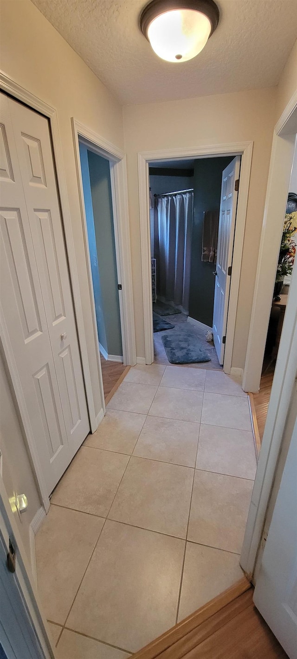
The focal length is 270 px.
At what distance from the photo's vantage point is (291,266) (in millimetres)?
2613

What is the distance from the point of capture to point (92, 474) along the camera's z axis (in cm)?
173

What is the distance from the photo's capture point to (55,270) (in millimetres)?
1475

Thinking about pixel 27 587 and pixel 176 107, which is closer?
pixel 27 587

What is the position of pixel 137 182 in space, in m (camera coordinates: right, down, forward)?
(-0.10, -1.29, 2.37)

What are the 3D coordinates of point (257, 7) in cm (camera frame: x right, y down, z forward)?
(49, -144, 121)

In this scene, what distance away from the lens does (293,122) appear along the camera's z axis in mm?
1565

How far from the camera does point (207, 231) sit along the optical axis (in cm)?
358

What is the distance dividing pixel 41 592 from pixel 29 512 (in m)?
0.32

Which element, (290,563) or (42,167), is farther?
(42,167)

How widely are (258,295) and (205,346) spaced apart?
1.31 meters

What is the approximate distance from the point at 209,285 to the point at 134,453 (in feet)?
8.59

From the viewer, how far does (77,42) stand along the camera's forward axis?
1.42m

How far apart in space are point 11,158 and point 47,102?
1.41ft

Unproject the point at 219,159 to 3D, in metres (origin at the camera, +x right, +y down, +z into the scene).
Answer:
(0.87, -2.08, 3.33)

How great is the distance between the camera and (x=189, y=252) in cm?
425

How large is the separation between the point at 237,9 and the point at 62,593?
106 inches

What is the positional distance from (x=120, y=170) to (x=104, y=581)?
270 centimetres

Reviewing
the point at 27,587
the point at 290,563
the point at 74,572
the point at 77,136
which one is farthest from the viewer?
the point at 77,136

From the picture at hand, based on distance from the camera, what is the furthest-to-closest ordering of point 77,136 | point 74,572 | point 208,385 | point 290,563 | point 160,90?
1. point 208,385
2. point 160,90
3. point 77,136
4. point 74,572
5. point 290,563

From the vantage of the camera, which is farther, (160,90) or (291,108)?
(160,90)

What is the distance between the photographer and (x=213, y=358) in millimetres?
3074

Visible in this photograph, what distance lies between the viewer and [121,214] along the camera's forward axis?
2.41 m
